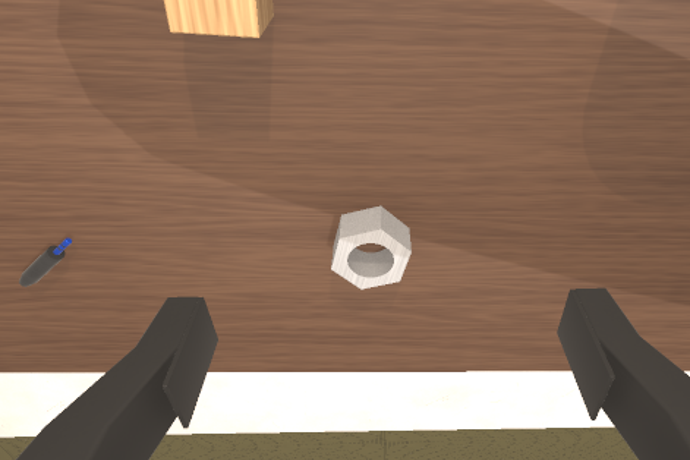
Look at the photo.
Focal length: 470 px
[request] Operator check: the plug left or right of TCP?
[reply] left
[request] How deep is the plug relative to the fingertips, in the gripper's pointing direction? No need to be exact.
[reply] The plug is 11 centimetres ahead.
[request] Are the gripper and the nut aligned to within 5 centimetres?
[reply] No
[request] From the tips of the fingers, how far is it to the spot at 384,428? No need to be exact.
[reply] 30 centimetres from the fingertips.
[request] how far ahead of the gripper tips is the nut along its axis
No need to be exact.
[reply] 11 centimetres along the approach axis.
